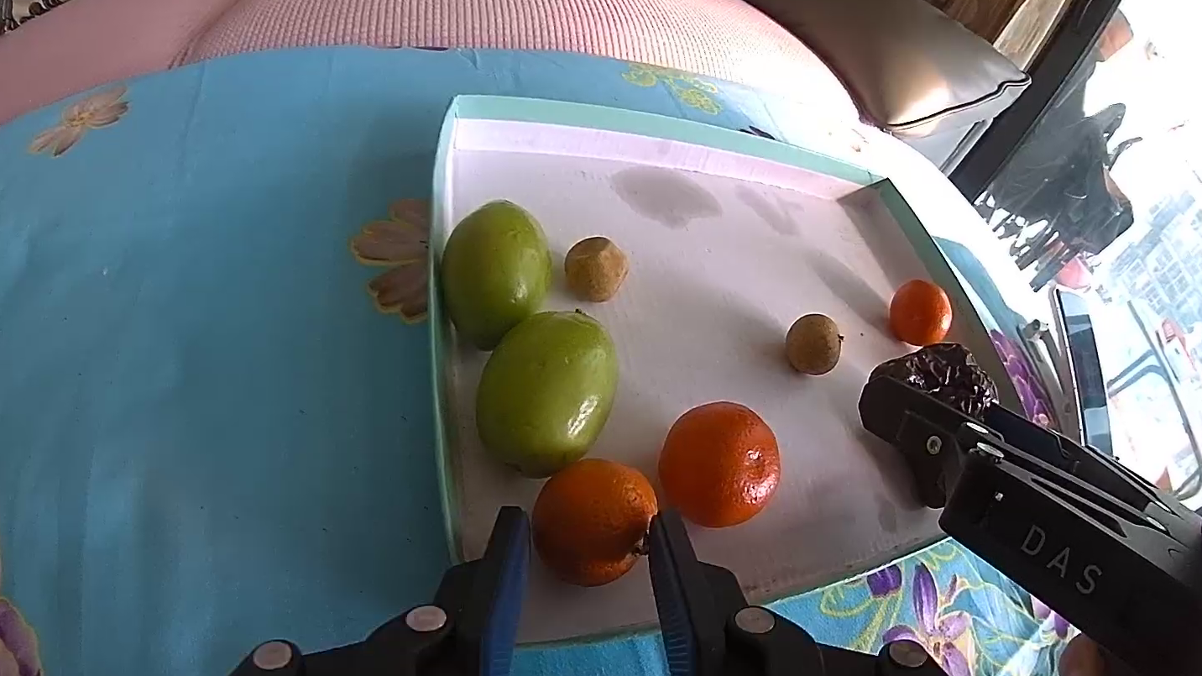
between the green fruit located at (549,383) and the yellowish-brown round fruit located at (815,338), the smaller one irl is the yellowish-brown round fruit.
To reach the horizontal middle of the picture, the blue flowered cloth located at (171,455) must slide right.
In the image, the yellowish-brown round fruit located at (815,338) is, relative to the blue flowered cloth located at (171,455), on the right.
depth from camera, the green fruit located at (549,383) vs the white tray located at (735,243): closer
